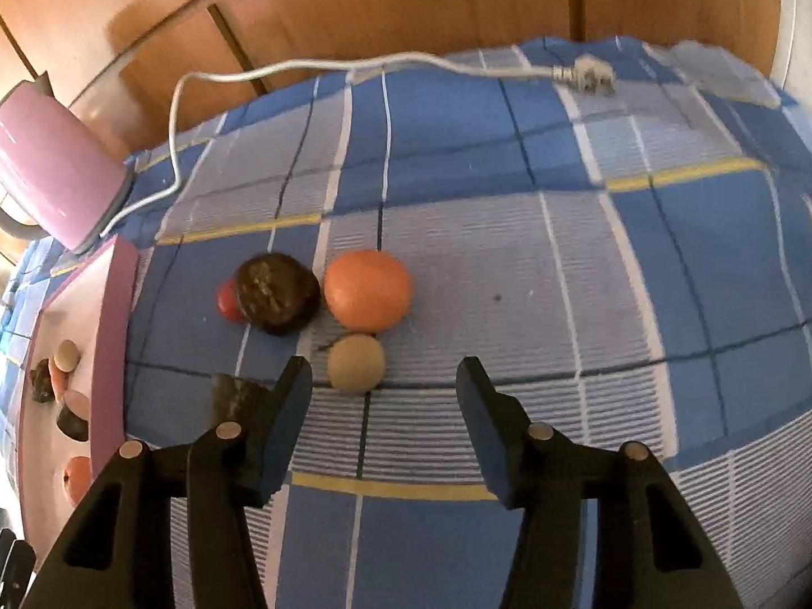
Of the plug and the red tomato, the one farther from the camera is the plug.
Of the pale ball and the blue checked cloth, the one farther from the camera is the blue checked cloth.
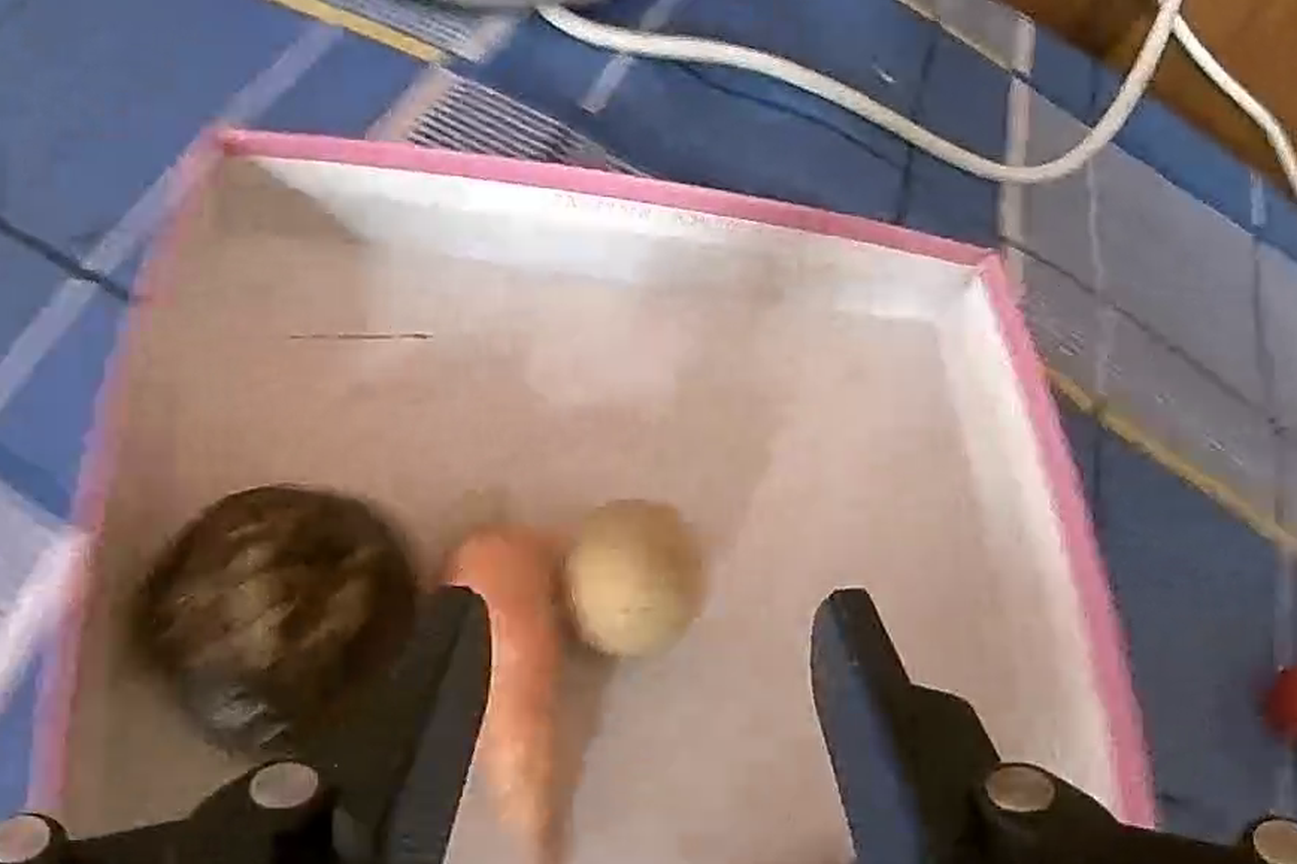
Of the pale round fruit and the pink-rimmed tray, the one farther from the camera is the pink-rimmed tray.
